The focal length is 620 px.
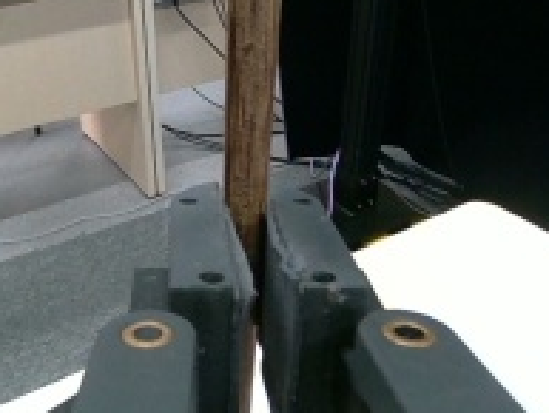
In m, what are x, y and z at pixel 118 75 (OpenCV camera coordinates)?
(-0.428, -0.357, 1.633)

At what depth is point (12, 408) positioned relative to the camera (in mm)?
433

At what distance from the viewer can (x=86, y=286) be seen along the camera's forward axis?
1.51 meters

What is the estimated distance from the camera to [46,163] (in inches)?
80.40

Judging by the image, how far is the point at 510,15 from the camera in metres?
1.33

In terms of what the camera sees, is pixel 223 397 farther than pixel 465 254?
No

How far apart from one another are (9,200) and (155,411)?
77.27 inches

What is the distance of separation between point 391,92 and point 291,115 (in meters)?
0.27

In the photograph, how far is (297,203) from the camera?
0.11 metres

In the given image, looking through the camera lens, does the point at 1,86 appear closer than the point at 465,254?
No

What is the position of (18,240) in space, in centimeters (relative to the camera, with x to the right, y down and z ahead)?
(-72.4, 9.7, 166.4)

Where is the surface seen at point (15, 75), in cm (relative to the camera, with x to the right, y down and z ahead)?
(-63.8, -32.3, 144.1)

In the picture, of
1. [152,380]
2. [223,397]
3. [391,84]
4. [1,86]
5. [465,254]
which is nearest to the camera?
[152,380]

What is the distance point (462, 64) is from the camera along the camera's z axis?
58.13 inches

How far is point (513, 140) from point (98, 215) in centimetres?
111.7

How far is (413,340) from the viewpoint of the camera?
75 mm

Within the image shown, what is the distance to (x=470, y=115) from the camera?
1512mm

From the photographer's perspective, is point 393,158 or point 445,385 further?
point 393,158

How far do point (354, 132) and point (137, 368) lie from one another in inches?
64.79

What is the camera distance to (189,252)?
3.43 inches

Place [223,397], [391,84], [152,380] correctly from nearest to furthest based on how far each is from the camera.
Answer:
[152,380] < [223,397] < [391,84]

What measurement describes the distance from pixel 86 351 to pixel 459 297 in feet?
3.31
